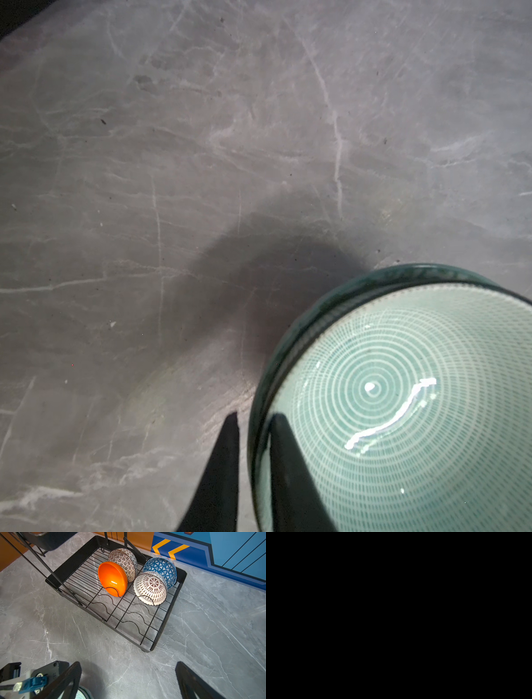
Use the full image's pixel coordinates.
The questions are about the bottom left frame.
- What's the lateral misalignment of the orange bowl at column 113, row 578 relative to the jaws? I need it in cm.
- 5.7 cm left.
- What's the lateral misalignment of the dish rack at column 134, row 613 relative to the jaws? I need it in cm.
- 2.2 cm right.
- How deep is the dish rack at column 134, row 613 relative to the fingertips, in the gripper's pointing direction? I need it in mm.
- 240 mm.
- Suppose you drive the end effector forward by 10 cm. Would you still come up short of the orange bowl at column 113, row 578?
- Yes.
